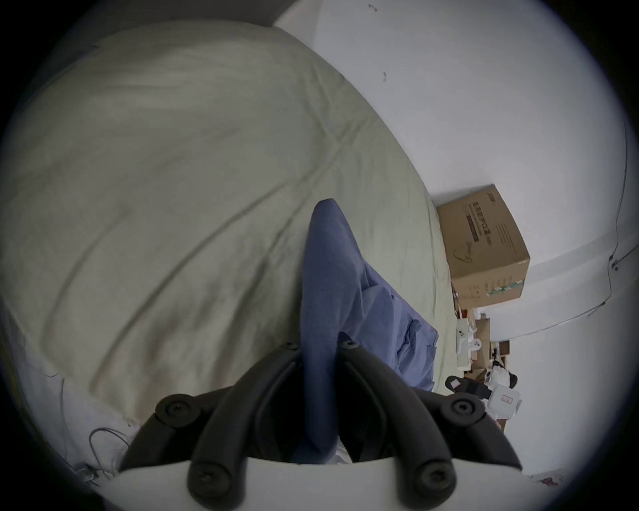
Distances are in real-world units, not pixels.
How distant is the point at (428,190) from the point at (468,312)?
937 millimetres
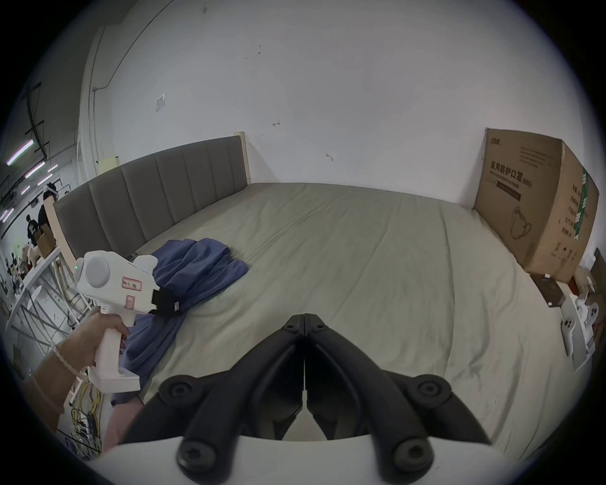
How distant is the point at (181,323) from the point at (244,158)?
1110 millimetres
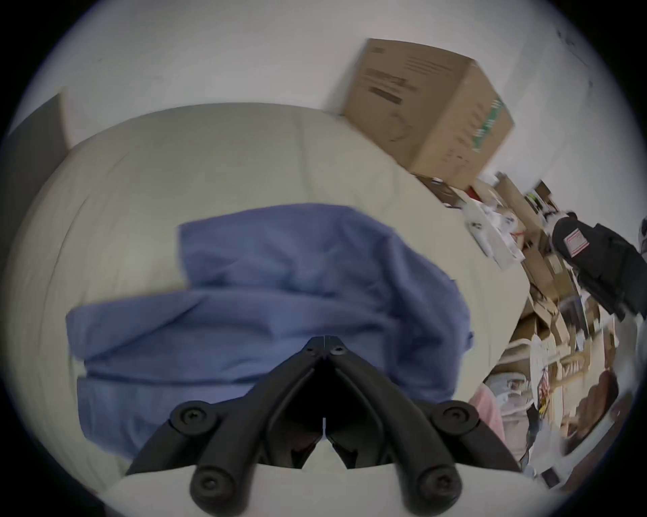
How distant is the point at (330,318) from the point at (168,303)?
172 millimetres
